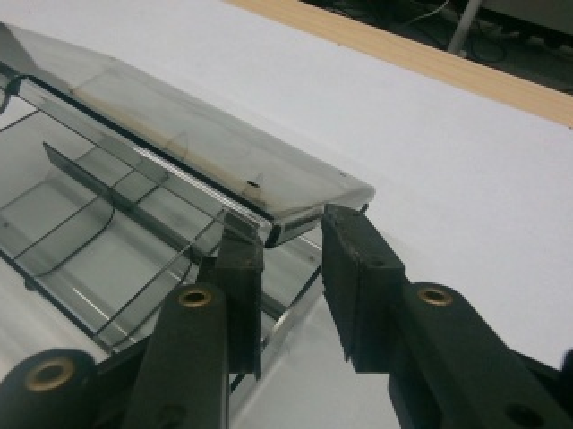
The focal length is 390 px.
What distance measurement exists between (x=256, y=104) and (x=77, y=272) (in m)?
0.180

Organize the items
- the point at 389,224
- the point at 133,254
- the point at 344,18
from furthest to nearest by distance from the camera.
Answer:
1. the point at 344,18
2. the point at 389,224
3. the point at 133,254

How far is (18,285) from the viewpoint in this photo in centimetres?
19.2

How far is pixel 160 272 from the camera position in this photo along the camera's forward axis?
0.671ft

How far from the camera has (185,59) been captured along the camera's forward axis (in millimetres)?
334

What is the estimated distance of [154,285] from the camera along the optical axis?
200 millimetres

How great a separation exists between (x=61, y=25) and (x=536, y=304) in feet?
1.433

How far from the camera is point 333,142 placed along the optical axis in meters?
0.283

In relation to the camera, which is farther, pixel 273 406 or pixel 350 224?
pixel 273 406

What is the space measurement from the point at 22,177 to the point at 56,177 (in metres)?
0.019

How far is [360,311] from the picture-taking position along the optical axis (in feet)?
0.252

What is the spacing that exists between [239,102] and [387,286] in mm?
255

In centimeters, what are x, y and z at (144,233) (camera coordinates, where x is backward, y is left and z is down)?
(-21.9, 8.2, 1.1)

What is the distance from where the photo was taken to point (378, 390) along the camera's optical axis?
18.1cm

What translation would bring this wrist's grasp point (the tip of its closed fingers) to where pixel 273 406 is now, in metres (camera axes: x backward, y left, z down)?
(-0.058, 0.007, 0.079)

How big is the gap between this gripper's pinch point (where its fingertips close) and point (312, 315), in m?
0.098

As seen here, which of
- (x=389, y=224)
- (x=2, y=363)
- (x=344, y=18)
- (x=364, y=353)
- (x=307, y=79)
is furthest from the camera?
(x=344, y=18)

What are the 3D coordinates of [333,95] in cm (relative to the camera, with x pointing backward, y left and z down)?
(-31.8, -3.8, -9.7)

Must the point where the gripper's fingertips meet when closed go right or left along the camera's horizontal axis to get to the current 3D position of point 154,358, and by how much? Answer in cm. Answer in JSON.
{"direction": "left", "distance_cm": 2.0}

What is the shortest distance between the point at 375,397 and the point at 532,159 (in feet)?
0.699

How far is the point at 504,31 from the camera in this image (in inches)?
68.95

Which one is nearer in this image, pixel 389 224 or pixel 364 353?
pixel 364 353

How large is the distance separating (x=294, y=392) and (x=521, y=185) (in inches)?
8.21

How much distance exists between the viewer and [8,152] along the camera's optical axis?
0.206 meters

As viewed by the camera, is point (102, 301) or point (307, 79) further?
point (307, 79)

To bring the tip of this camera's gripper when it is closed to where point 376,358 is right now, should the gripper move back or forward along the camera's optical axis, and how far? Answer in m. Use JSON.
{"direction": "back", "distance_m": 0.034}

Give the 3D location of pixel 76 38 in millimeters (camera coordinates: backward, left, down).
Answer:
(-340, 192, -161)
